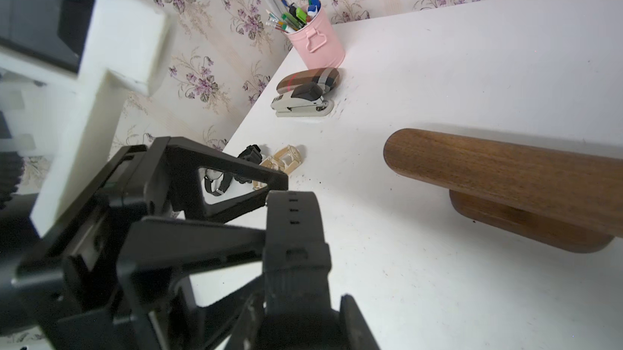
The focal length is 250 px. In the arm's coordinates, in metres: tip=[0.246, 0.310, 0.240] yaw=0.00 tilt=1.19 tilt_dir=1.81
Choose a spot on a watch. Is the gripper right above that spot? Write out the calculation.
Watch: at (293, 229)
Spot straight below the gripper: (301, 308)
Error right in the image ≈ 0.003 m
Error up in the image ≈ 0.025 m
Image right, in the arm's axes = (cos(yaw), sin(yaw)) = (cos(0.00), sin(0.00)) = (1.000, 0.000)
Image up, in the arm's axes = (-sin(yaw), cos(yaw)) = (0.000, 1.000)
Move = error right · image right + error up · image up = 0.003 · (1.000, 0.000) + 0.025 · (0.000, 1.000) = (0.003, 0.025) m
New position = tip + move = (0.246, 0.310) + (0.003, 0.025) = (0.249, 0.335) m
Distance to move = √(0.003² + 0.025²) = 0.025 m
Lined up (within 0.02 m)? 0.025 ≥ 0.02, so no
